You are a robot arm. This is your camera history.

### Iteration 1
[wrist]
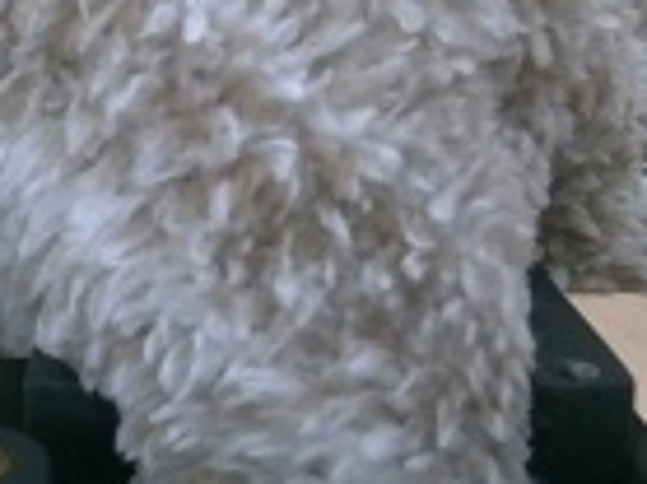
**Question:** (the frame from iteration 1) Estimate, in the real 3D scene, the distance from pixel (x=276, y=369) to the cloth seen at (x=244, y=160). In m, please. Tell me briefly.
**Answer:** 0.016 meters


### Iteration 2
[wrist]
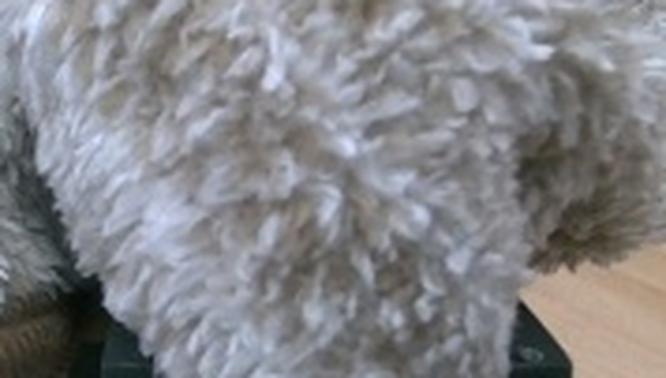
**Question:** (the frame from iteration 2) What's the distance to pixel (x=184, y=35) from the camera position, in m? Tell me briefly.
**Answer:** 0.070 meters or so.

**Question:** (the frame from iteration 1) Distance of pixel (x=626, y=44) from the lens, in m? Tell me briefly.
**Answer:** Roughly 0.093 meters from the viewpoint.

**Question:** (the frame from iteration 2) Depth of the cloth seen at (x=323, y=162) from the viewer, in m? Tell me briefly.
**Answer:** 0.068 meters or so.

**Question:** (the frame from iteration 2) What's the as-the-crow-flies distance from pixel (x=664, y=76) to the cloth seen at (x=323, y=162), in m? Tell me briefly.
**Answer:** About 0.034 meters, straight-line.

